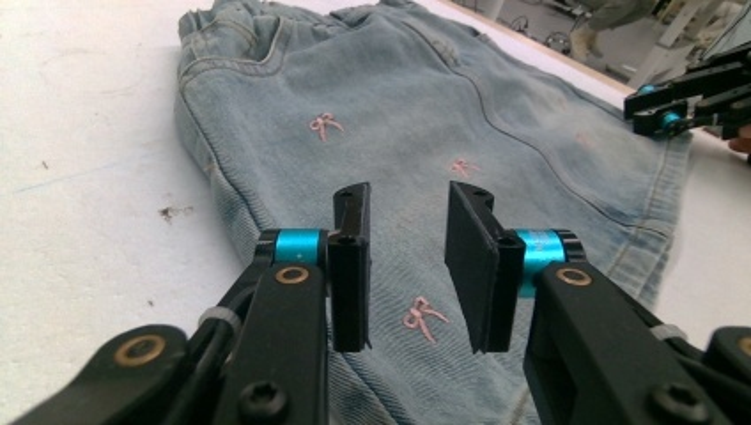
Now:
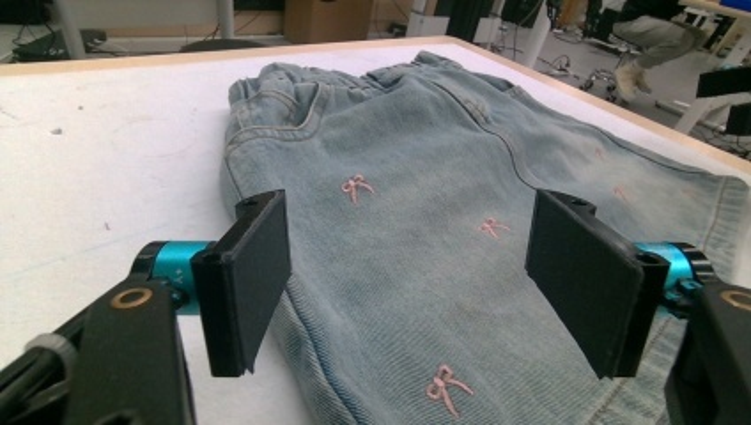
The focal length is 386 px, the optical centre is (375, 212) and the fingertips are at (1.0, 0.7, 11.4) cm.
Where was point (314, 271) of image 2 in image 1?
[284, 208]
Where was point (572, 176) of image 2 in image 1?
[537, 122]
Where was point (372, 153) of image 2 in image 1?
[340, 92]
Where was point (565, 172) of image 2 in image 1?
[531, 118]
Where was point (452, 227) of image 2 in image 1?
[423, 167]
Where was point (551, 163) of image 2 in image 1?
[518, 109]
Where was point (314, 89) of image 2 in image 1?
[275, 23]
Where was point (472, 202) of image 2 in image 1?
[442, 143]
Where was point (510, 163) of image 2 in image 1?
[480, 106]
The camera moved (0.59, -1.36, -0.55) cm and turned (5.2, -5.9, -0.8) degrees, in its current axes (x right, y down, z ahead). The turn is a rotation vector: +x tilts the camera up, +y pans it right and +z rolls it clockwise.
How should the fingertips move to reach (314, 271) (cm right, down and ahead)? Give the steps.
Match in image 1: (284, 208)
Lens distortion: small
Without the rotation = (284, 208) rotated by (-5.2, 5.9, 0.8) degrees = (325, 242)
Shift in y = 242 − 271 = -29 px
Pixels from centre = 242 − 212 = 30 px
Depth = (focal length × move down − pixels from centre × move ahead) / shift = (386 × (-1.36) − 30 × (-0.55)) / (-29) = (-524.96 − (-16.5)) / (-29) = -508.46 / (-29) = 17.5 cm
Right of the camera = (x − centre x) × depth / focal length = (314 − 375) × 17.5 / 386 = -2.8 cm
Down from the camera = (y − centre y) × depth / focal length = (271 − 212) × 17.5 / 386 = 2.7 cm
From the fingertips = (right, down, depth) − fingertips = (-2.8, 2.7, 17.5) − (1.0, 0.7, 11.4) = (-3.8, 2.0, 6.1) cm
Would closing now pinch that exact spot? no
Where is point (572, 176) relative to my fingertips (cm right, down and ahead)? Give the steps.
Match in image 1: (537, 122)
Lens distortion: small
Without the rotation = (537, 122) rotated by (-5.2, 5.9, 0.8) degrees = (584, 157)
Shift in y = 157 − 176 = -19 px
Pixels from centre = 157 − 212 = -55 px
Depth = (focal length × move down − pixels from centre × move ahead) / shift = (386 × (-1.36) − (-55) × (-0.55)) / (-19) = (-524.96 − 30.25) / (-19) = -555.21 / (-19) = 29.2 cm
Right of the camera = (x − centre x) × depth / focal length = (572 − 375) × 29.2 / 386 = 14.9 cm
Down from the camera = (y − centre y) × depth / focal length = (176 − 212) × 29.2 / 386 = -2.7 cm
From the fingertips = (right, down, depth) − fingertips = (14.9, -2.7, 29.2) − (1.0, 0.7, 11.4) = (13.9, -3.4, 17.8) cm
Would closing now pinch that exact spot? no
